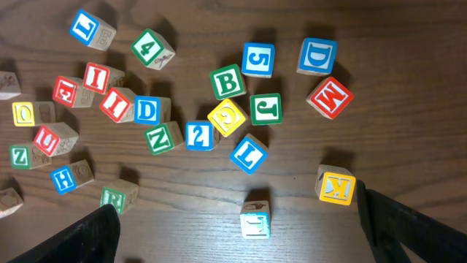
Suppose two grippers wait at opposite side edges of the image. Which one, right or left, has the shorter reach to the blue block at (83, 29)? left
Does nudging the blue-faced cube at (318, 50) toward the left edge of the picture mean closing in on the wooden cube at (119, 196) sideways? yes
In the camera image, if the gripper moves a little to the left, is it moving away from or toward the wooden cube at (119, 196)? toward
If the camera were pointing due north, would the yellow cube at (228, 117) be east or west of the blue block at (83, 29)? east
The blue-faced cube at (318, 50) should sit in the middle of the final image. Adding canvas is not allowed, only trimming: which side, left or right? left
